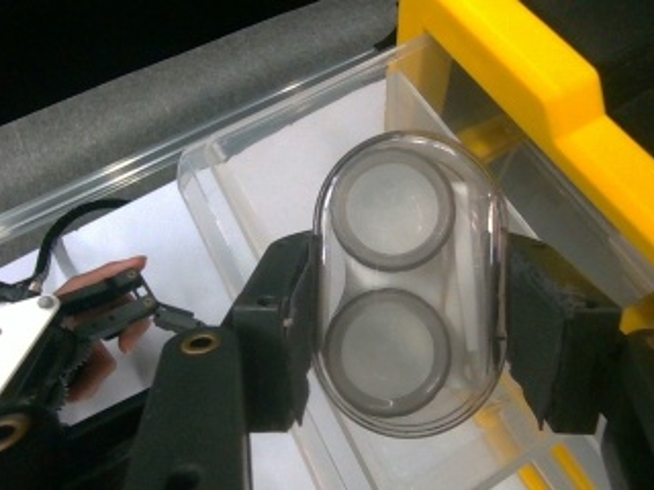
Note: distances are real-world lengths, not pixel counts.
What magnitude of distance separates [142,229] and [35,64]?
0.99 m

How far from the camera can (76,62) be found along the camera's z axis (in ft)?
3.98

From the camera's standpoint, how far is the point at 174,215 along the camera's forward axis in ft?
1.56

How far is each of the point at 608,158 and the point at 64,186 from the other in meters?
1.49

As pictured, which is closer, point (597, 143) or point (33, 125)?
point (597, 143)

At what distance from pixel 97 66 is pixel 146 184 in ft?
1.11

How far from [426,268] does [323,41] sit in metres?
1.48

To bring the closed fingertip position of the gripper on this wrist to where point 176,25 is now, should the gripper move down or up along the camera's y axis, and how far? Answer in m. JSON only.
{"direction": "up", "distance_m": 0.611}

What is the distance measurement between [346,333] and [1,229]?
1.45 meters

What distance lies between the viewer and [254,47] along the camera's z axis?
1.41 metres

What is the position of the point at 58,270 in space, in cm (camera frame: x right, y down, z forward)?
(-26.3, 2.5, 45.5)

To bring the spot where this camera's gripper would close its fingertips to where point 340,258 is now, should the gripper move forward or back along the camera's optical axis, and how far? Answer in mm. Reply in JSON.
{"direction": "back", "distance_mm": 27}

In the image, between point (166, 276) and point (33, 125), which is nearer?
point (166, 276)

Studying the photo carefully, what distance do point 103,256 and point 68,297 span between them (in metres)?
0.19

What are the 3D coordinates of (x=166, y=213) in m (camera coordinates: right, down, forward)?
(-0.166, -0.033, 0.476)

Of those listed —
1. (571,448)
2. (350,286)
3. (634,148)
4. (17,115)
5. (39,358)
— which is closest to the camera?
(350,286)

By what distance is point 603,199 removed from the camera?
107 millimetres

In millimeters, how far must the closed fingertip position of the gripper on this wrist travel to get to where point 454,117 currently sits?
117

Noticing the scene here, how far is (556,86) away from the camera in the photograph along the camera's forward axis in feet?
0.35

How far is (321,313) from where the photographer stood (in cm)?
8.8

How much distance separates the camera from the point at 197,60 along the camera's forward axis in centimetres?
141.1

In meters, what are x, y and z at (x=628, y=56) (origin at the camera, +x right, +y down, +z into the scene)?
(0.078, -0.049, 0.109)

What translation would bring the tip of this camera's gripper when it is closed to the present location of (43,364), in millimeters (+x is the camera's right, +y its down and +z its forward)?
(-178, 62, 153)

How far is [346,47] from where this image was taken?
1.41 m

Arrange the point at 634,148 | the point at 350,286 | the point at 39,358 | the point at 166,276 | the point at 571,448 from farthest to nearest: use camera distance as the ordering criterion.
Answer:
1. the point at 166,276
2. the point at 39,358
3. the point at 571,448
4. the point at 634,148
5. the point at 350,286

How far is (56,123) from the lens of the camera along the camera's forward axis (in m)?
1.38
